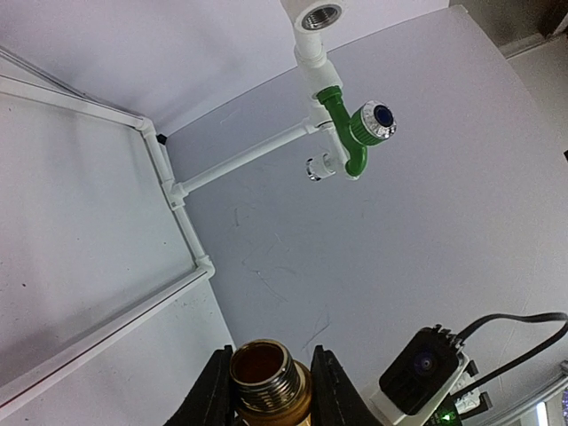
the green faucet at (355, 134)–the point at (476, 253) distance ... 51.2cm
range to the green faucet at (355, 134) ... 27.5cm
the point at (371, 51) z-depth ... 70.9cm
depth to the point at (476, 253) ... 57.6cm
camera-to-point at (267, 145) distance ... 60.7cm
